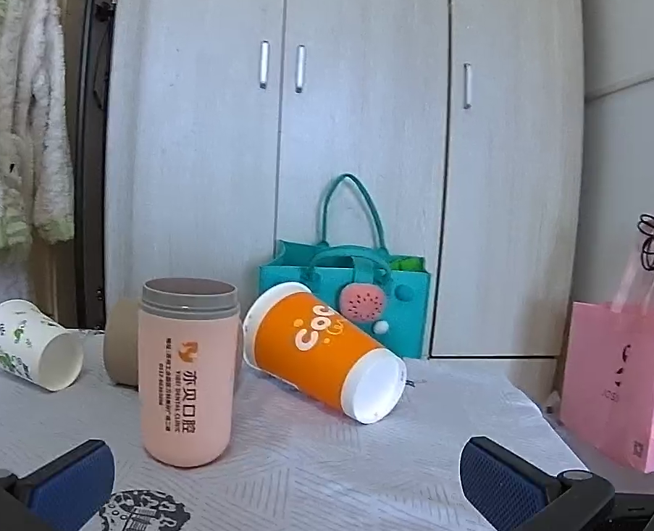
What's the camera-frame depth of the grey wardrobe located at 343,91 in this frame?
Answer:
1.063m.
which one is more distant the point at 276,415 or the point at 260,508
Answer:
The point at 276,415.
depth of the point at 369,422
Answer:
0.411m.
